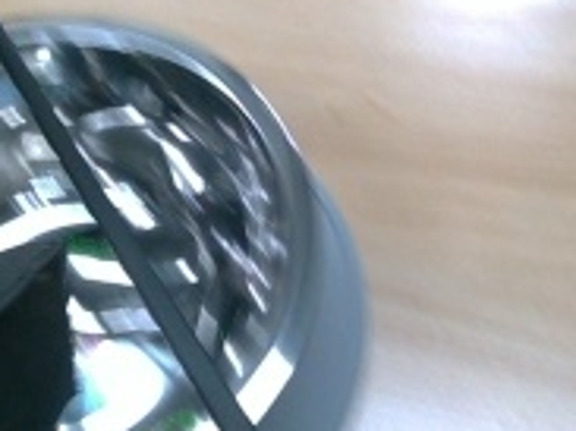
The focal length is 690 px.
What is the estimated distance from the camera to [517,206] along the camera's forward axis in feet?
0.68

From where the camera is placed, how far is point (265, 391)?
0.13 m

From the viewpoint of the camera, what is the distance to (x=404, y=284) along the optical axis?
7.67 inches

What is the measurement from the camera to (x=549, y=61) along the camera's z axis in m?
0.24

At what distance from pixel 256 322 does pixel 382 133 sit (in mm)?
103

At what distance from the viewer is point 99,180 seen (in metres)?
0.19

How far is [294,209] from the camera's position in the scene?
15.0cm

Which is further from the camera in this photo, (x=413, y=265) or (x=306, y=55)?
(x=306, y=55)

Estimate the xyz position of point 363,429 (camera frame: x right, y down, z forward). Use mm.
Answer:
(19, 55, 173)

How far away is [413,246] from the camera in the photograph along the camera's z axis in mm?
201

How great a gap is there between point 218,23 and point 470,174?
109 mm

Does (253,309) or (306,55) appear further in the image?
(306,55)

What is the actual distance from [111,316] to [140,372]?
0.02 metres

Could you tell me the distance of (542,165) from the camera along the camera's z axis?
21.5cm

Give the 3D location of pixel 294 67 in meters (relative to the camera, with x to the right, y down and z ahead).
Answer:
(0.002, -0.052, 0.241)

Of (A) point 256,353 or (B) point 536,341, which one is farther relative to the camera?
(B) point 536,341
